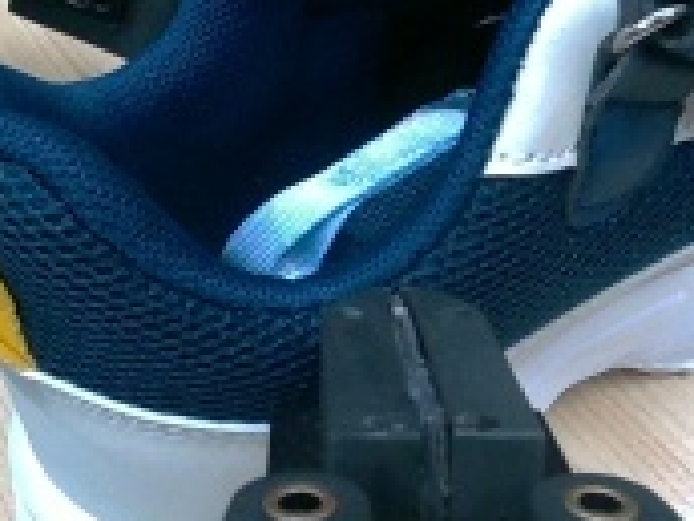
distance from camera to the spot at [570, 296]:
13.8 centimeters
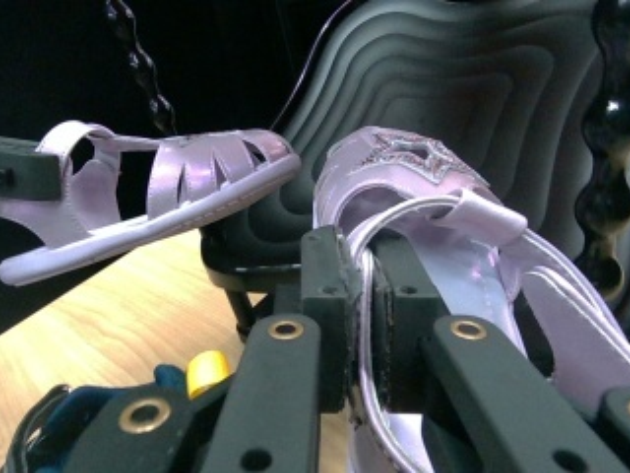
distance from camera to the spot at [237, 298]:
35.4 centimeters
